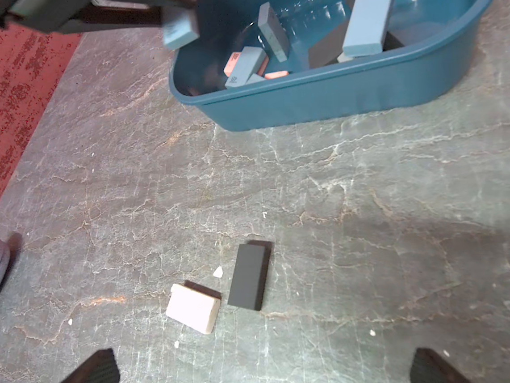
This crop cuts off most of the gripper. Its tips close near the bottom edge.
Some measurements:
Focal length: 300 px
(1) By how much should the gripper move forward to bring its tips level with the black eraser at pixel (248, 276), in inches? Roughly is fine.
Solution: 5 inches
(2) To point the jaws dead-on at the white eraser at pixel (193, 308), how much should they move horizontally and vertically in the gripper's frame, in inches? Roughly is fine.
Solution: left: 2 inches; down: 4 inches
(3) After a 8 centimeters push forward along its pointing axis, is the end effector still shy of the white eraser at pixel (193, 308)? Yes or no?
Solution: yes
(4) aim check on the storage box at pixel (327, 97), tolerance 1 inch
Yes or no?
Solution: no
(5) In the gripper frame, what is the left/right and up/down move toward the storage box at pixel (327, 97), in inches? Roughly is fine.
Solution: right: 2 inches; up: 2 inches
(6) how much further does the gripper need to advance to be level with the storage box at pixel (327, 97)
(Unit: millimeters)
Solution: 159 millimeters
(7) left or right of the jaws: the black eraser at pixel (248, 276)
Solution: left
